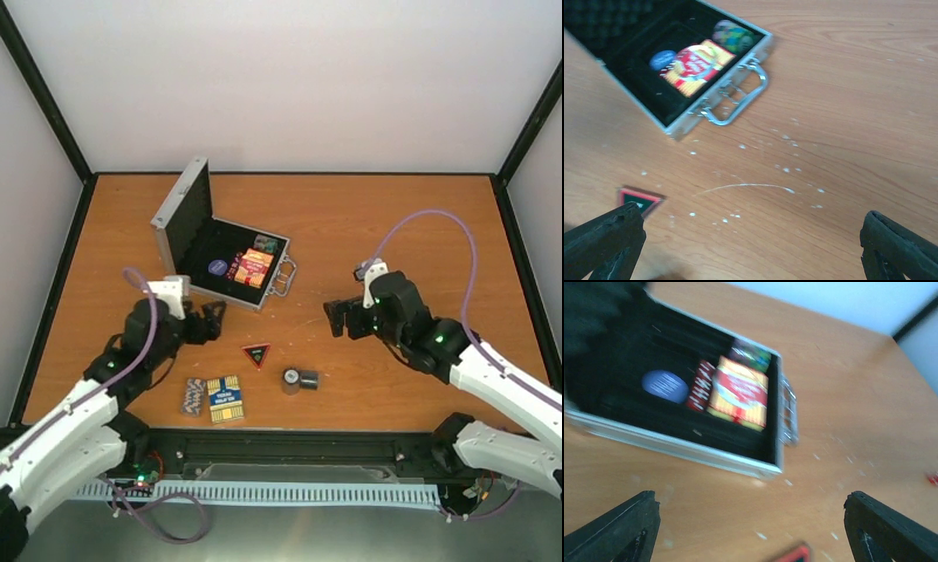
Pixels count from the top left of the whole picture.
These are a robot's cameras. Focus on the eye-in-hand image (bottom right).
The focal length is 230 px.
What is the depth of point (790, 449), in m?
0.311
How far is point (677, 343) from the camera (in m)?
0.303
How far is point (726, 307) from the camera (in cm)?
43.8
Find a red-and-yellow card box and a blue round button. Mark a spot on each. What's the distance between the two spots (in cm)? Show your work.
Red-and-yellow card box: at (740, 392), depth ≈ 28.1 cm
Blue round button: at (664, 386), depth ≈ 26.8 cm
Gap in the image plane ≈ 8.8 cm
Depth gap = 28.1 − 26.8 = 1.3 cm
Distance = √(gap in the image plane² + depth gap²) = √(8.8² + 1.3²) = 8.9 cm
